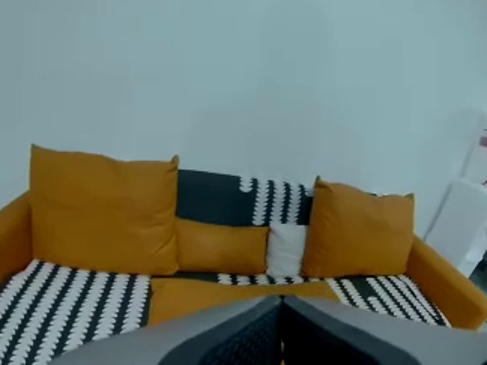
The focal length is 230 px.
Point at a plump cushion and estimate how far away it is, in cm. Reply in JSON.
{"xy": [208, 247], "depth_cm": 72.7}
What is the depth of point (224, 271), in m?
0.74
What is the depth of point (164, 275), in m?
0.65
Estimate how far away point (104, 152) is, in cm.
70.6
